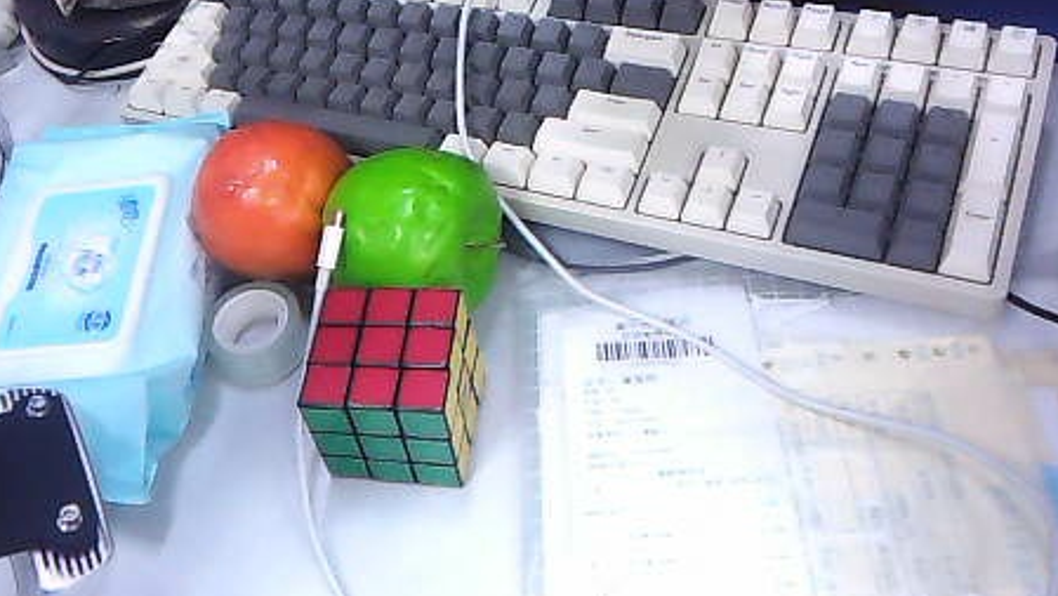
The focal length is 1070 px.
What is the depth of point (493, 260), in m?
0.48
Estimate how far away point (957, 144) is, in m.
0.44
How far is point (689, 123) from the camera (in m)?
0.49
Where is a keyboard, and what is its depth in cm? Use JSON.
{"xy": [814, 142], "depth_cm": 46.3}
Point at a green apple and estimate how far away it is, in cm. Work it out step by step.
Pixel: (420, 210)
Endpoints: (325, 206), (500, 235)
Size in the image = √((500 - 325)² + (235 - 206)²) = 177 px
Actual size ≈ 7.7 cm
Depth = focal length × actual size / size in the image = 1070 × 7.7 / 177 = 46.5 cm
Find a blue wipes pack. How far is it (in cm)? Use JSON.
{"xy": [86, 293], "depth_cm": 48.7}
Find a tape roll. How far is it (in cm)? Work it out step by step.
Pixel: (258, 330)
Endpoints: (258, 283), (258, 385)
Size in the image = 385 - 283 = 102 px
Actual size ≈ 4.8 cm
Depth = focal length × actual size / size in the image = 1070 × 4.8 / 102 = 50.4 cm
